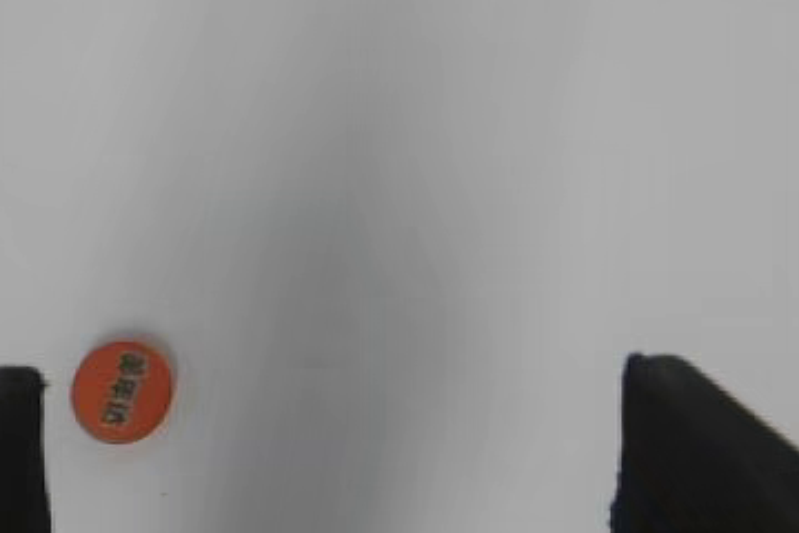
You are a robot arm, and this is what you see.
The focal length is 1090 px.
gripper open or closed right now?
The gripper is open, with its two jaws well apart.
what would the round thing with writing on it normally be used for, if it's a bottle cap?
A bottle cap is used to seal a bottle so the drink doesn't spill.
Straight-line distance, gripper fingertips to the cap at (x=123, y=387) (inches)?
7.4
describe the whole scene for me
A round orange disc with dark characters printed on it, possibly a bottle cap, lies on a plain pale surface. Two black gripper jaws show at the lower left and lower right, and the disc is near the left one. The rest of the surface is empty apart from soft shadows and a tiny dark speck.
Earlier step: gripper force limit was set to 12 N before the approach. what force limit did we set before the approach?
12 N
